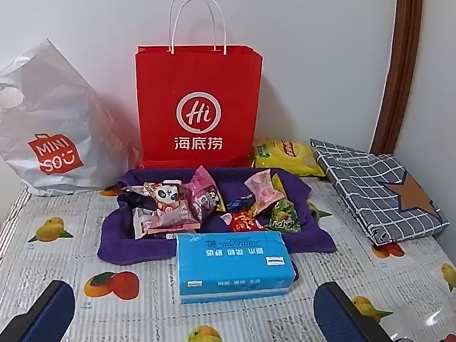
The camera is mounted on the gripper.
Is there more horizontal room between the white plastic bag at 55,134 and the left edge of the photo than between it and the right edge?
[A] yes [B] no
B
Measured horizontally, which side edge of the photo is a shorter distance from the checked fabric box at 370,182: right or left?
[A] left [B] right
B
